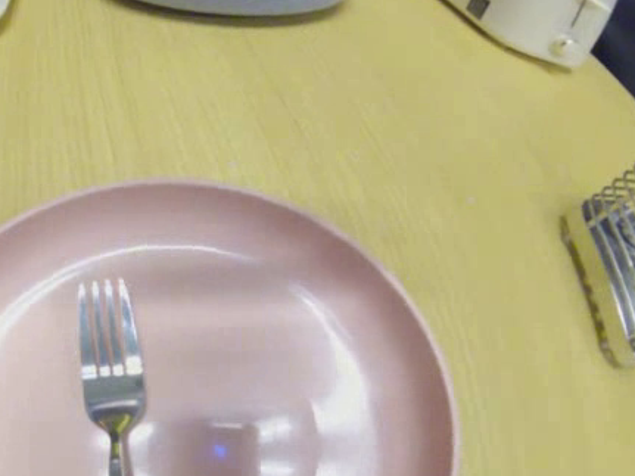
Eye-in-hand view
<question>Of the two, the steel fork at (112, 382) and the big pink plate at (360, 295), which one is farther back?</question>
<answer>the big pink plate</answer>
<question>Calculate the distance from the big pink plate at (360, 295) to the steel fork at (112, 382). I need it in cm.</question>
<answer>roughly 9.7 cm</answer>
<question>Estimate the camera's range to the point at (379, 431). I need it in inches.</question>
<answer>roughly 6.4 in</answer>
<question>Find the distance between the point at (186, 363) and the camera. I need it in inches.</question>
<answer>roughly 6.2 in</answer>
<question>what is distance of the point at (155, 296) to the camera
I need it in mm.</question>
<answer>roughly 165 mm</answer>
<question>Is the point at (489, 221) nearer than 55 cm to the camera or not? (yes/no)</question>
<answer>yes</answer>
